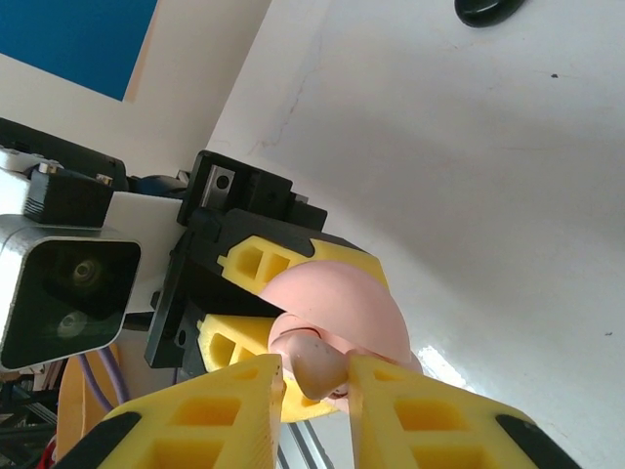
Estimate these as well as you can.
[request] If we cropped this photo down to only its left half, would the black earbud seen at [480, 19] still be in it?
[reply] No.
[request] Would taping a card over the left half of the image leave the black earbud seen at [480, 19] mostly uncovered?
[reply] Yes.
